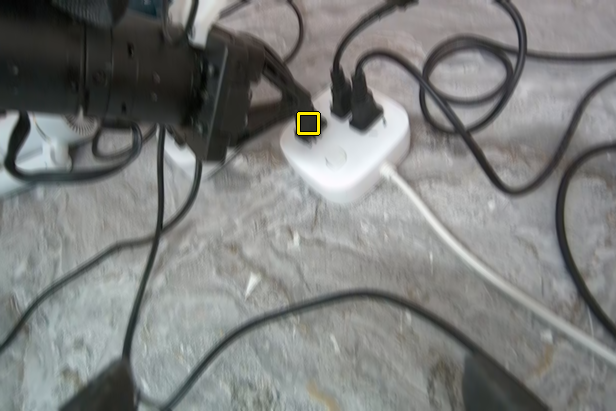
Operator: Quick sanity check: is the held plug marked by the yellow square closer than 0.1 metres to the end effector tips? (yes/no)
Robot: no
